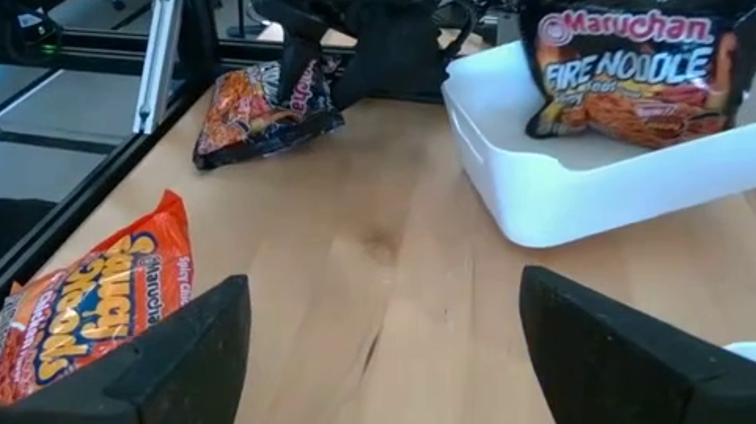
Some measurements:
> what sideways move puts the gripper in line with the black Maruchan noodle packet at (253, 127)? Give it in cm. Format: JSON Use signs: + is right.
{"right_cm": -7.4}
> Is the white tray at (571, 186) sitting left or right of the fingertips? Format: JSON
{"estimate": "right"}
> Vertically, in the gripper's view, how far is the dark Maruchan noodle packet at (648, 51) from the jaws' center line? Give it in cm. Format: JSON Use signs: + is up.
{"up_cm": 4.0}
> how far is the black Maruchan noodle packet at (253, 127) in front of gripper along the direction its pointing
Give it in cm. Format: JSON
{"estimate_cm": 31.4}
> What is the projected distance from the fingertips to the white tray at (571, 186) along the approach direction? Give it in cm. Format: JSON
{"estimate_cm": 17.2}
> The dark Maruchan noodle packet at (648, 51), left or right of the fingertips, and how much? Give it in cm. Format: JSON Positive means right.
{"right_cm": 18.0}
